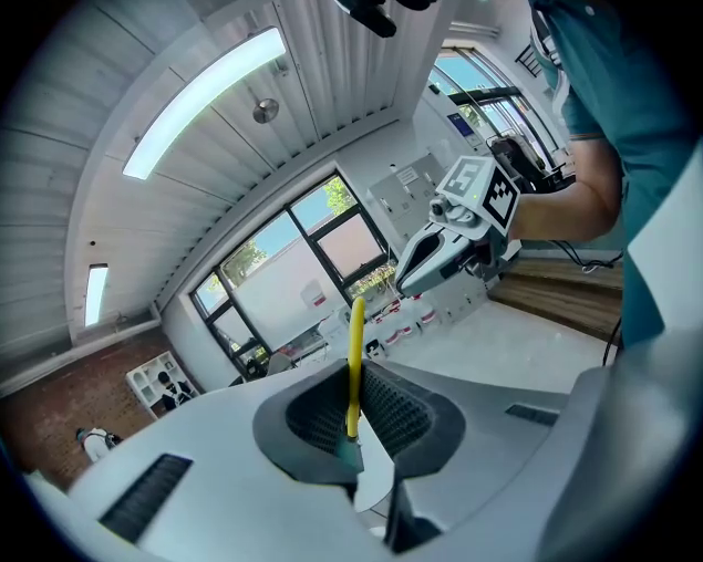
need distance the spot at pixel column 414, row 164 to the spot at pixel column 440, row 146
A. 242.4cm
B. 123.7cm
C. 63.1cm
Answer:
B
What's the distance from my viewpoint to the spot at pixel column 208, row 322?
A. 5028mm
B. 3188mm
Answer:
B
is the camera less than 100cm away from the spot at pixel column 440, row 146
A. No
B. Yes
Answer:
A
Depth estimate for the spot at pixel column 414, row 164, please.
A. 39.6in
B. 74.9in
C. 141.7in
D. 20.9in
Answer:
B
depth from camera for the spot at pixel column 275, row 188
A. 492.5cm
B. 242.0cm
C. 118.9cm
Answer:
B
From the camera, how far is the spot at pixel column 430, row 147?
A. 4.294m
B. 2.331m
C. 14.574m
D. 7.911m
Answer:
B
